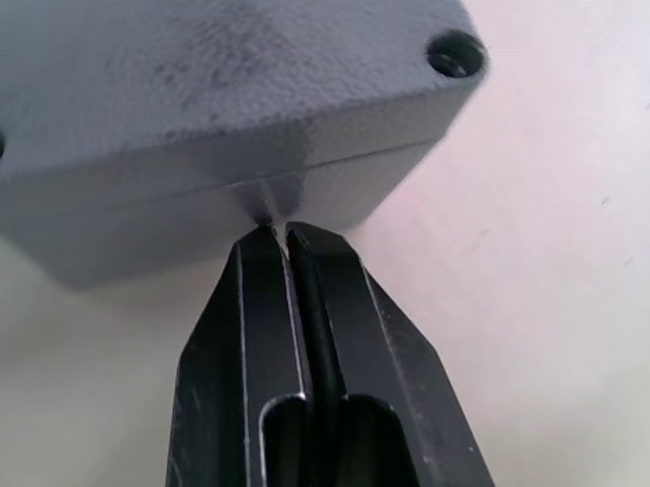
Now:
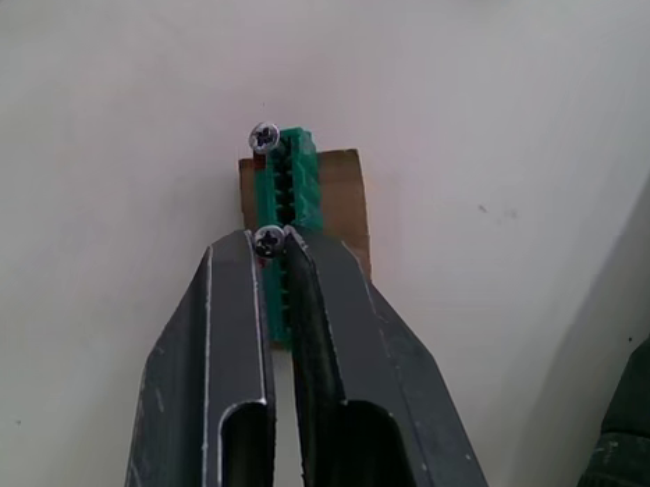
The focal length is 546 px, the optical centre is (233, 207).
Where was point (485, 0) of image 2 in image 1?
out of view
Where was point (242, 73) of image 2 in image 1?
[487, 420]
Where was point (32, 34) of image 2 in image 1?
hidden
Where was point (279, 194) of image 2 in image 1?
moved
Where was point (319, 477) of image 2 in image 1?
on the gripper
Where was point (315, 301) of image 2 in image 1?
on the gripper
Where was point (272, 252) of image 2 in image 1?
on the gripper
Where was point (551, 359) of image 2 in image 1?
out of view
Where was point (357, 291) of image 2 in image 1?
on the gripper
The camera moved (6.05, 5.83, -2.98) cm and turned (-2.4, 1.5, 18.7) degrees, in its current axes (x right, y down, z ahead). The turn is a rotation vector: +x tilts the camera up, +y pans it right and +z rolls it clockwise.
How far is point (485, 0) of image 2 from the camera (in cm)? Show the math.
Match in image 1: out of view, so can't triangulate
Depth ≈ 15.8 cm
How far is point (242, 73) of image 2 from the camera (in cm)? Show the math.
Match in image 1: (487, 420)
Lens distortion: small
Without the rotation = (487, 420) rotated by (2.4, -1.5, -18.7) degrees = (517, 304)
Parallax in x = 517 − 242 = 275 px
Pixels from centre = 517 − 233 = 284 px
Depth = (focal length × move right − pixels from centre × move ahead) ÷ parallax = (546 × 6.05 − 284 × (-2.98)) ÷ 275 = (3303.3 − (-846.32)) ÷ 275 = 4149.62 ÷ 275 = 15.1 cm
